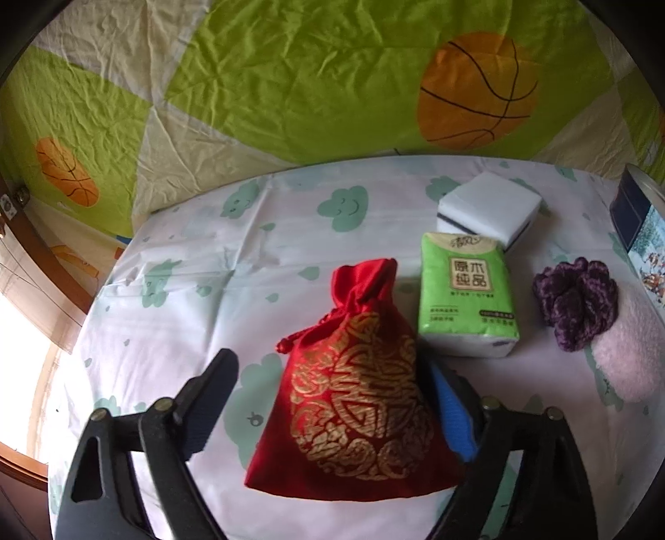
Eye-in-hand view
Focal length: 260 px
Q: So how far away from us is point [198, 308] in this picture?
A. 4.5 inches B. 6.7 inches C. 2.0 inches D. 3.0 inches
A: B
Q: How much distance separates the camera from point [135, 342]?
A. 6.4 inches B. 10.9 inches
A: A
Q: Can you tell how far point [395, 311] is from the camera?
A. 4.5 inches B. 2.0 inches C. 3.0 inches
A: A
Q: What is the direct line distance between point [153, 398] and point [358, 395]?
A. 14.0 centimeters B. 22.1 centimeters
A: A
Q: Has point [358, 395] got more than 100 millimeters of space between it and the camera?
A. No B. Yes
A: A
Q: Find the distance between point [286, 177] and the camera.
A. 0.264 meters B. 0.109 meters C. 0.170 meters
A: A
